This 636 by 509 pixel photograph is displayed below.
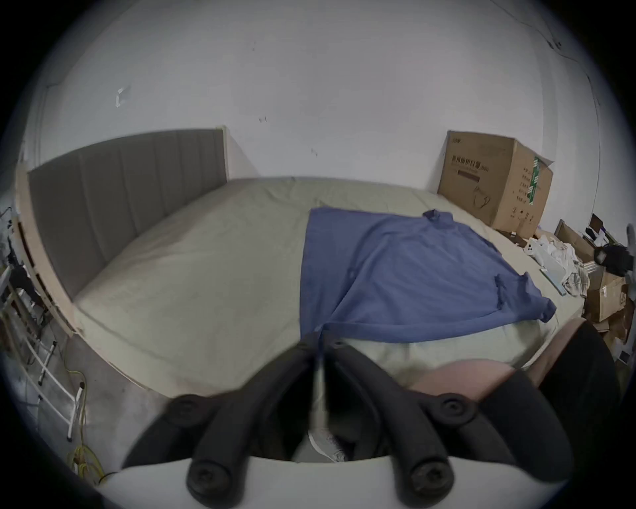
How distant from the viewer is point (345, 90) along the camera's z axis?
85.7 cm

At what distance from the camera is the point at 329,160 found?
3.666ft

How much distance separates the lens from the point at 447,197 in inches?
42.33

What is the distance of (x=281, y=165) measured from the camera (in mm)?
1127

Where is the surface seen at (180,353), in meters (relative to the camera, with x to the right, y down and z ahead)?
(-0.180, 0.129, 0.182)

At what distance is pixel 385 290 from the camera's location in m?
0.304

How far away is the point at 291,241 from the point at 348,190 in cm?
57.3

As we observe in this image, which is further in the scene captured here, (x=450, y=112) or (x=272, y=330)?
(x=450, y=112)

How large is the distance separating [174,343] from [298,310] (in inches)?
7.49

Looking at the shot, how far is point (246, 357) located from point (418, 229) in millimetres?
547

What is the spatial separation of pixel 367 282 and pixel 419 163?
1209 millimetres

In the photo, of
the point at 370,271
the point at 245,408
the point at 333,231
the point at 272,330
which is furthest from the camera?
the point at 333,231

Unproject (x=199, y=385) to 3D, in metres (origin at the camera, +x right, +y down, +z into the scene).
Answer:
(-0.137, 0.151, 0.156)

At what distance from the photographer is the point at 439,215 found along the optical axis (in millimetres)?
598

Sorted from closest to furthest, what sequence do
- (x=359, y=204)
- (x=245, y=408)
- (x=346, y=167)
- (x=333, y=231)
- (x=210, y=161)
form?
1. (x=245, y=408)
2. (x=333, y=231)
3. (x=359, y=204)
4. (x=210, y=161)
5. (x=346, y=167)

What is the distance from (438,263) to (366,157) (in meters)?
0.973

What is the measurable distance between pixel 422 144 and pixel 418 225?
906 mm

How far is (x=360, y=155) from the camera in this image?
1.092m

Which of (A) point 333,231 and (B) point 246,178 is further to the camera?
(B) point 246,178

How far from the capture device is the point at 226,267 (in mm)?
341

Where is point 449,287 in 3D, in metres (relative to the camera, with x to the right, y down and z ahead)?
(0.263, 0.064, 0.316)

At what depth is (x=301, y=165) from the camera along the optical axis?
1.132m

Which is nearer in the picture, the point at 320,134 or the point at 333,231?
the point at 333,231
